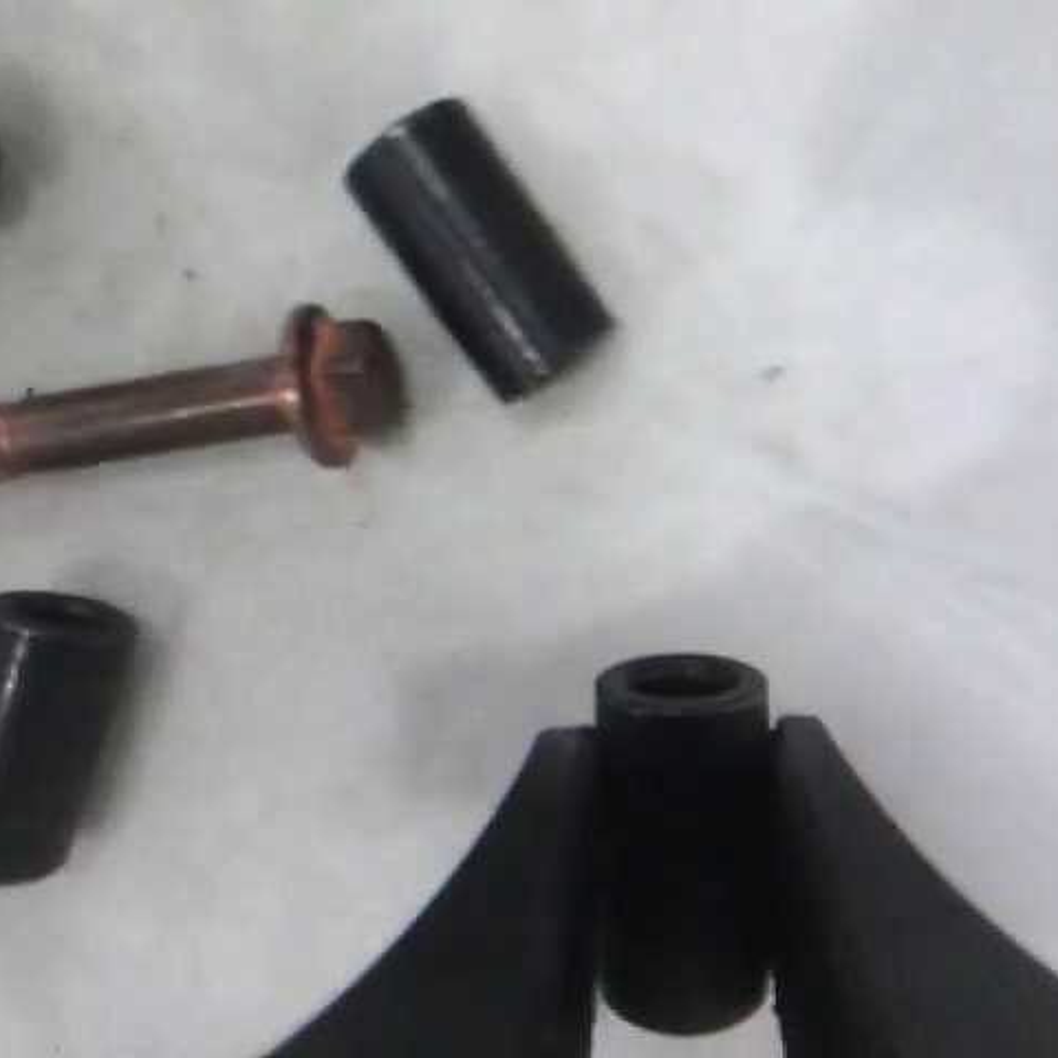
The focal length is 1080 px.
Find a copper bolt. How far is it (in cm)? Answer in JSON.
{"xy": [327, 391], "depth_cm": 14.8}
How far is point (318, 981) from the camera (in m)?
0.17
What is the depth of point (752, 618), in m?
0.17
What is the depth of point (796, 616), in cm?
16.6
